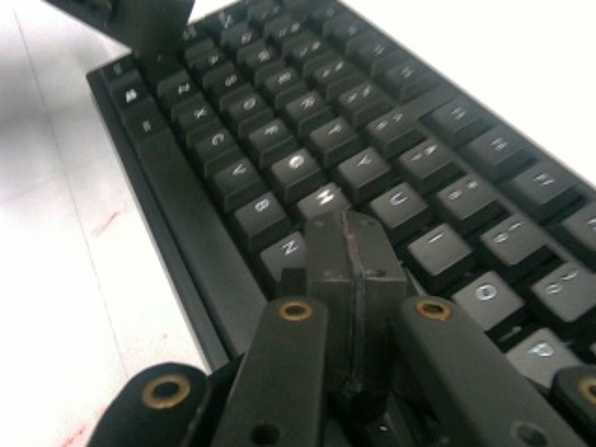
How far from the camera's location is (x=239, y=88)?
0.17m

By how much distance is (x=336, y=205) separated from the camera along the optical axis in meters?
0.13

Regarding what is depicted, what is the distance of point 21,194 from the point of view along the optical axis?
0.592ft

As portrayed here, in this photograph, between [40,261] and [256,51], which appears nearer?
[40,261]

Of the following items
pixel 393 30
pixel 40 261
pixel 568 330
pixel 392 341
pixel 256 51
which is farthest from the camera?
pixel 393 30

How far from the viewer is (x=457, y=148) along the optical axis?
0.14 m

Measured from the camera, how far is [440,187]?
0.429ft

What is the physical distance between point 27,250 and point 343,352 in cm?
14.7

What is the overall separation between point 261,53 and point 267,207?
0.08 metres

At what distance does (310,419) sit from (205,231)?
9.5cm

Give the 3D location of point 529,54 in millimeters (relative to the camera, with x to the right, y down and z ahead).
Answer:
(109, -79, 187)

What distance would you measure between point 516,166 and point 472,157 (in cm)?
1.4

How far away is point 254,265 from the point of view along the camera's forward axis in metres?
0.13

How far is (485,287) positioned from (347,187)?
2.08 inches

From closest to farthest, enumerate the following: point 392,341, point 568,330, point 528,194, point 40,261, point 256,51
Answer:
1. point 392,341
2. point 568,330
3. point 528,194
4. point 40,261
5. point 256,51

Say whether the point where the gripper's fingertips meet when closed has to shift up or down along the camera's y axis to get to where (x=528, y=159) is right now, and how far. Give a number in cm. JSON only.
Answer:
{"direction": "up", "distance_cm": 2.7}

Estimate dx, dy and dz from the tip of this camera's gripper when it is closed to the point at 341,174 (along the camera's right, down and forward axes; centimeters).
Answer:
(0.5, -2.3, 2.5)

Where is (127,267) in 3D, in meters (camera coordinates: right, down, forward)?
(-0.064, 0.017, 0.153)

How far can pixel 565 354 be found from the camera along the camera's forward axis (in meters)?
0.10

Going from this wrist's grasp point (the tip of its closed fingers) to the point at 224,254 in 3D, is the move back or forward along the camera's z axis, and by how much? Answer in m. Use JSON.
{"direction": "forward", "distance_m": 0.018}

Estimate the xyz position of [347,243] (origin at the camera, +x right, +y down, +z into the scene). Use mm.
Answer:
(11, 4, 87)

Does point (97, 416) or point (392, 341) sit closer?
point (392, 341)

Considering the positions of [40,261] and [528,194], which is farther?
[40,261]

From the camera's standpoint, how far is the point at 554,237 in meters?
0.12

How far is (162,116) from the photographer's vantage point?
17.4 centimetres

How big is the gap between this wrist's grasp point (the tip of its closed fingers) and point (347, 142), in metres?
0.05

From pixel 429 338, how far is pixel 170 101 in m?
0.15
